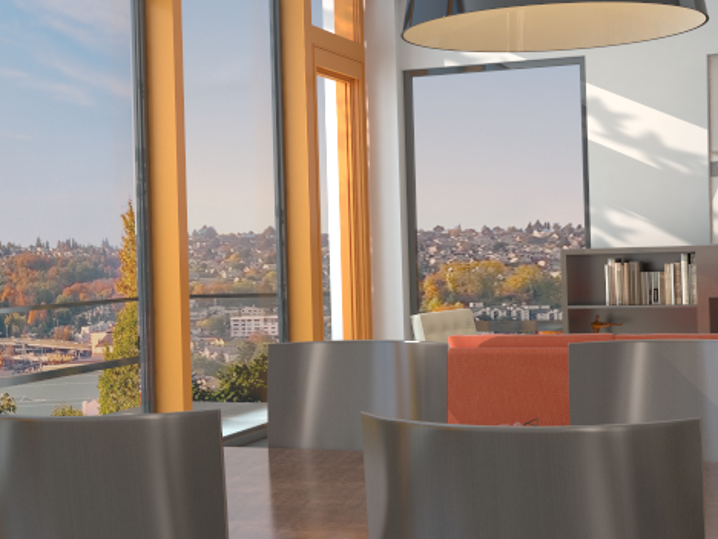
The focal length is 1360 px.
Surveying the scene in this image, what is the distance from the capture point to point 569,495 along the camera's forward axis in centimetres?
176

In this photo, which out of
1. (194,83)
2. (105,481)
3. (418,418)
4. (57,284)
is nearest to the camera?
(105,481)

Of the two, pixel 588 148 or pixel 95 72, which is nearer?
pixel 95 72

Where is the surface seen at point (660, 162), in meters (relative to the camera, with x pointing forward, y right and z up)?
(9.86, 2.16, 0.77)

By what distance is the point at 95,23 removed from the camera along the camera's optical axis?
696 cm

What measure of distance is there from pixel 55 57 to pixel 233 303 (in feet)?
7.83

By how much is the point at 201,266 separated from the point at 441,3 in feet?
19.1

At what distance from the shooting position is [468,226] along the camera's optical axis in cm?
1041

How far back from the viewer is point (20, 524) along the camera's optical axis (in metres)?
2.04

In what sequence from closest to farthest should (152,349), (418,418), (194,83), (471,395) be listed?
1. (418,418)
2. (471,395)
3. (152,349)
4. (194,83)

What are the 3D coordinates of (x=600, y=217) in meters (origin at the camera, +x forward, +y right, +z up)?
(10.01, 1.76, 0.38)

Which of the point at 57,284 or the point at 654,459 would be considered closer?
the point at 654,459

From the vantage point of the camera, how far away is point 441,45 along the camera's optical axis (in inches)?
109

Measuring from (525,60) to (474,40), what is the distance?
297 inches

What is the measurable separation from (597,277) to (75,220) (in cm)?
444

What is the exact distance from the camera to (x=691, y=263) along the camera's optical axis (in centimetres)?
942

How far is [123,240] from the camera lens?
283 inches

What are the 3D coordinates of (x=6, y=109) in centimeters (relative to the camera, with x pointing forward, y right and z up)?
(619, -162, 73)

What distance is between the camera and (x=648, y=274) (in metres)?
9.37

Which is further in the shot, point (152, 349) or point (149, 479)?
point (152, 349)

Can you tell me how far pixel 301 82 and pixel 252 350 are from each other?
73.9 inches

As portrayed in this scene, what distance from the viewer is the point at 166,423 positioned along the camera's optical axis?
2.00 m

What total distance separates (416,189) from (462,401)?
5.28 meters
